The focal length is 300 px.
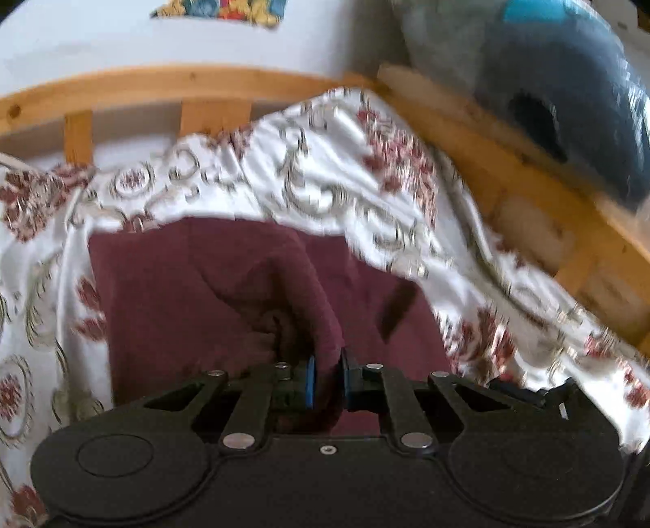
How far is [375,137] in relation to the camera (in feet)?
1.25

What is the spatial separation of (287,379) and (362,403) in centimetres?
2.7

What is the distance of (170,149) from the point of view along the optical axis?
14.48 inches

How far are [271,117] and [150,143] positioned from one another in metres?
0.20

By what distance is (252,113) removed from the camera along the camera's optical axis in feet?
1.47

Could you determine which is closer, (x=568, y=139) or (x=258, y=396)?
(x=258, y=396)

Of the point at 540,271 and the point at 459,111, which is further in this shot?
the point at 459,111

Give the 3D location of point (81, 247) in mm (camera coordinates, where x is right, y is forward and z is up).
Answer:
(-252, 233, 34)

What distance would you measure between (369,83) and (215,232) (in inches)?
17.88

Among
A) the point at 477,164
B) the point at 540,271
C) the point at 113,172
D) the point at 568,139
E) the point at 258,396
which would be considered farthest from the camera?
the point at 477,164

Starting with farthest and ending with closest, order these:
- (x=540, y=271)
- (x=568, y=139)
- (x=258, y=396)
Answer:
(x=540, y=271) > (x=568, y=139) > (x=258, y=396)

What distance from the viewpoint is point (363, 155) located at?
361 millimetres

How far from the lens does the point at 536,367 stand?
0.23 meters

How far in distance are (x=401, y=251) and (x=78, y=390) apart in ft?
1.12

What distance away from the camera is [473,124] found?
419mm

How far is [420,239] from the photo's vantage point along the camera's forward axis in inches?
13.47

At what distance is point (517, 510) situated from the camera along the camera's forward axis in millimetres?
33

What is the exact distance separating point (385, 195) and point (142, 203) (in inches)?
11.37

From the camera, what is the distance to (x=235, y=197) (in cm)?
32.3

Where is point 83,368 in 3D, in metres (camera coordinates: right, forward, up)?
(-0.197, 0.178, -0.071)

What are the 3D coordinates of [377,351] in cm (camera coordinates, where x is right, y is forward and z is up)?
(3.9, 24.1, -5.7)

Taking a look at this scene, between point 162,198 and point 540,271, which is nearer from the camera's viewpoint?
point 162,198

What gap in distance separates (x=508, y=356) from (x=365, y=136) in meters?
0.31
